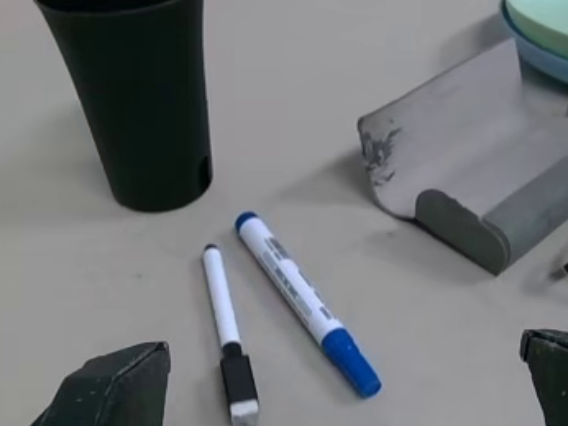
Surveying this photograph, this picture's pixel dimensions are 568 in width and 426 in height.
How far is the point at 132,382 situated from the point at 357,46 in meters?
0.470

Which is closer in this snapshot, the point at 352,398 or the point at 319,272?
the point at 352,398

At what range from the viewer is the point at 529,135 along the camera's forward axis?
16.35 inches

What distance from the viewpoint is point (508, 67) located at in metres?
0.426

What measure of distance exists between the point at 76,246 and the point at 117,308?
0.185 feet

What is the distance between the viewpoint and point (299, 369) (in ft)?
0.907

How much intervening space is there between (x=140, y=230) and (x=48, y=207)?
62 mm

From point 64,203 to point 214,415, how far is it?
0.582 ft

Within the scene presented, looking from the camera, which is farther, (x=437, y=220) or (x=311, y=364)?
(x=437, y=220)

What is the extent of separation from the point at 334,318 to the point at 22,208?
8.00 inches

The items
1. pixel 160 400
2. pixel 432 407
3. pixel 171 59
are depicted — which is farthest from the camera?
pixel 171 59

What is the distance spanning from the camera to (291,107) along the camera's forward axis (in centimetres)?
45.0

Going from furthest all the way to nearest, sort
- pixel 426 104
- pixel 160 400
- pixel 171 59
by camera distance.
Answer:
pixel 426 104, pixel 171 59, pixel 160 400

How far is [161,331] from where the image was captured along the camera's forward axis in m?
0.297

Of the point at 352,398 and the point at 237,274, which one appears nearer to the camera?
the point at 352,398

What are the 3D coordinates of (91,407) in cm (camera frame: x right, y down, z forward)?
(-2.2, 2.3, 7.3)

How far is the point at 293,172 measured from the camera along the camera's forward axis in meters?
0.393

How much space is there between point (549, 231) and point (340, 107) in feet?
0.577

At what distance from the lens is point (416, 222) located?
0.354 metres

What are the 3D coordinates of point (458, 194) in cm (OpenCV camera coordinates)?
(9.9, -1.0, 37.1)

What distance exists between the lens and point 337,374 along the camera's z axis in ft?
0.896

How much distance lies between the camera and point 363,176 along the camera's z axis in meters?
0.388

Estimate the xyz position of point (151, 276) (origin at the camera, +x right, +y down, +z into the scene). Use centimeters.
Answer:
(-6.7, 3.2, 32.6)
